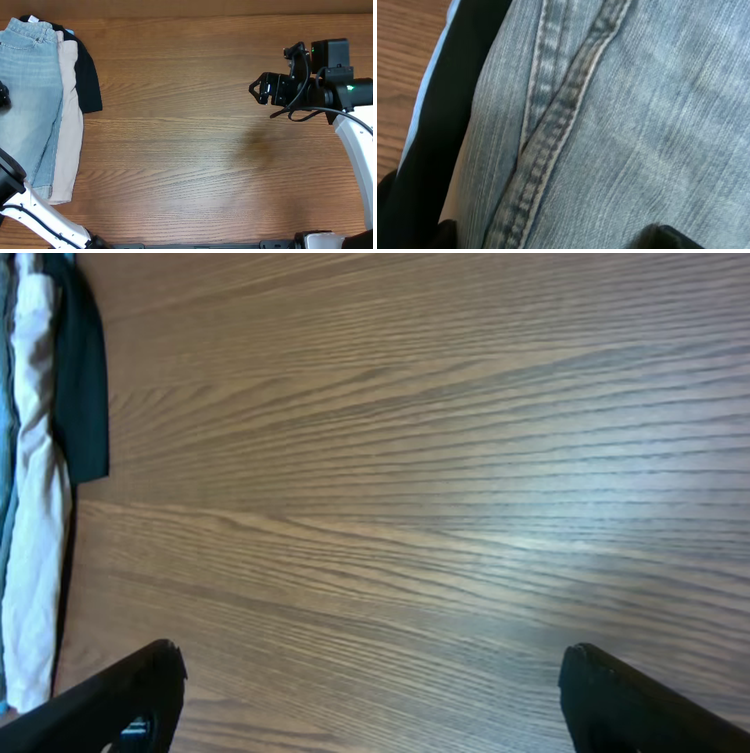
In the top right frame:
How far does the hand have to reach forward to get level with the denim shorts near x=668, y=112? 1.2 centimeters more.
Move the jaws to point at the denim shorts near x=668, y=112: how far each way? Translate 3.6 centimeters right and 4.1 centimeters up.
